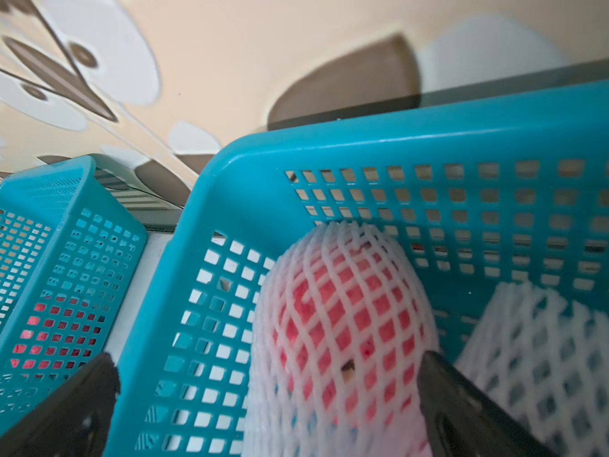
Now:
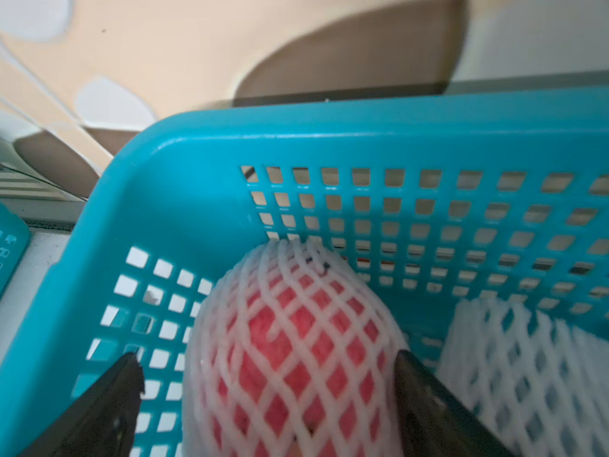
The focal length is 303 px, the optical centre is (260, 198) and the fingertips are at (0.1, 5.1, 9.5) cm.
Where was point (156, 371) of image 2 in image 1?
[234, 319]
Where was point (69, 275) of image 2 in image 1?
[175, 252]
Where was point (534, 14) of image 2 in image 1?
[463, 39]
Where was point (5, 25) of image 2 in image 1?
[126, 99]
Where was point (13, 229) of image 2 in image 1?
[137, 231]
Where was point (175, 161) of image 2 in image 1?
[240, 171]
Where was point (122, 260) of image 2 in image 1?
[208, 240]
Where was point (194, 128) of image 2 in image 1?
[251, 147]
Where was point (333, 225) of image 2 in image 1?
[363, 213]
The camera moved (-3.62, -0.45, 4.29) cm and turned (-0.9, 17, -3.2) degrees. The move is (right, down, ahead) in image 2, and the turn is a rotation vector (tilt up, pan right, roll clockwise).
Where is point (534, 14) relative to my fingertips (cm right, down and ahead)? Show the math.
In image 1: (463, 39)
Lens distortion: small
Without the rotation = (463, 39) rotated by (0.9, -17, 3.2) degrees = (360, 63)
Shift in x = 360 - 534 = -174 px
Pixels from centre = 360 - 260 = 100 px
Depth = (focal length × move right - pixels from centre × move ahead) / shift = (303 × (-3.62) - 100 × 4.29) / (-174) = (-1096.86 - 429) / (-174) = -1525.86 / (-174) = 8.8 cm
Right of the camera ≈ 8.0 cm
Down from the camera ≈ -5.0 cm
From the fingertips = (right, down, depth) - fingertips = (8.0, -5.0, 8.8) - (0.1, 5.1, 9.5) = (7.9, -10.1, -0.7) cm
If I closed now, would that point be between the fingertips? no
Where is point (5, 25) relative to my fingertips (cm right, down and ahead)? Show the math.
In image 1: (126, 99)
Lens distortion: small
Without the rotation = (126, 99) rotated by (0.9, -17, 3.2) degrees = (4, 61)
Shift in y = 61 - 25 = 36 px
Pixels from centre = 61 - 198 = -137 px
Depth = (focal length × move down - pixels from centre × move ahead) / shift = (303 × (-0.45) - (-137) × 4.29) / 36 = (-136.35 - (-587.73)) / 36 = 451.38 / 36 = 12.5 cm
Right of the camera ≈ -10.6 cm
Down from the camera ≈ -6.6 cm
From the fingertips = (right, down, depth) - fingertips = (-10.6, -6.6, 12.5) - (0.1, 5.1, 9.5) = (-10.7, -11.7, 3.0) cm
If I closed now, would that point be between the fingertips? no
